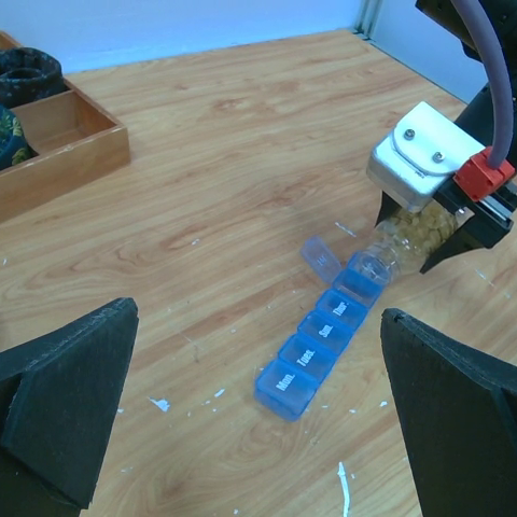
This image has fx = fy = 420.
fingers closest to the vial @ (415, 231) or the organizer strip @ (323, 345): the organizer strip
